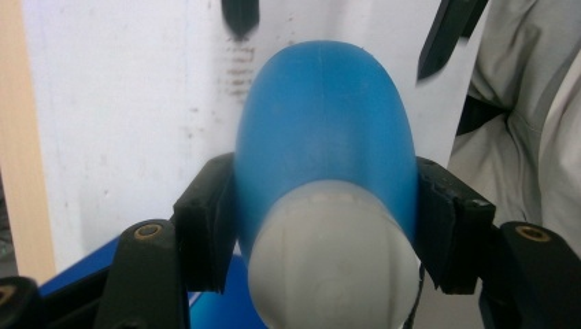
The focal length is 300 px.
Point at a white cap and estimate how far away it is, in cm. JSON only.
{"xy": [333, 277], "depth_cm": 5.8}
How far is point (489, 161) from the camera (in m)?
0.434
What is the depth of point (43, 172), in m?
0.397
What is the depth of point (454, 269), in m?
0.076
